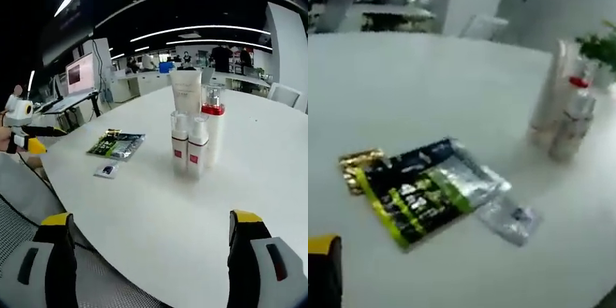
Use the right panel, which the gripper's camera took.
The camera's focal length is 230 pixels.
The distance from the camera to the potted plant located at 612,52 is 807 millimeters.
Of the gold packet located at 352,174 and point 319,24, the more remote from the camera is point 319,24.
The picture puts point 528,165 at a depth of 338 millimeters.
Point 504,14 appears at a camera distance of 3331 millimeters.
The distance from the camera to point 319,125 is 312 millimeters.
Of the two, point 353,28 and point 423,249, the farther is point 353,28.
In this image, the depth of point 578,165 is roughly 365 millimeters.
